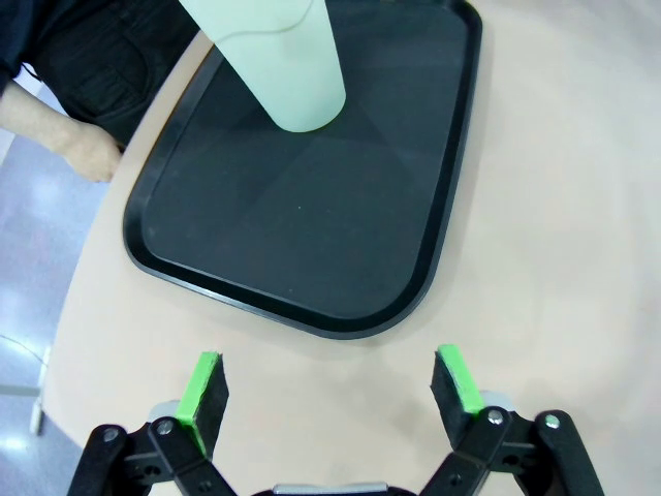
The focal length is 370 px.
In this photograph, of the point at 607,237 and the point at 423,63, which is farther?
the point at 423,63

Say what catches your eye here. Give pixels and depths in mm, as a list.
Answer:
- tall pale mint-green tumbler [281, 57]: 208 mm

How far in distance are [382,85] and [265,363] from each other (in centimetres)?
23.5

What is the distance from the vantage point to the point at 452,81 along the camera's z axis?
27.4cm

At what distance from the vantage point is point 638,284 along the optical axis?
19.6cm

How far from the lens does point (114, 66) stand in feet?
1.24

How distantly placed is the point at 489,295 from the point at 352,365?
98 millimetres

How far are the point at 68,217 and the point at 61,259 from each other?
8.58 inches

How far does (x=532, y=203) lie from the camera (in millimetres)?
233

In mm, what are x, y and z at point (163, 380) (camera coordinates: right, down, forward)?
(-129, 98, 259)

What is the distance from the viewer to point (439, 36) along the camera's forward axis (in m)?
0.29

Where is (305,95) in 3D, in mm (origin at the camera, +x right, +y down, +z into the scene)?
(-18, -113, 250)

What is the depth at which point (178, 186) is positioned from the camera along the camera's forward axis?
1.003 feet

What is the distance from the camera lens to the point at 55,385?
0.28m

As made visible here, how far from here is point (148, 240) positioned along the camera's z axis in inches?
11.68

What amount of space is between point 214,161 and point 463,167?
0.20m

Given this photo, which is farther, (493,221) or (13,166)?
(13,166)

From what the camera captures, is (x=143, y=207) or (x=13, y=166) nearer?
(x=143, y=207)
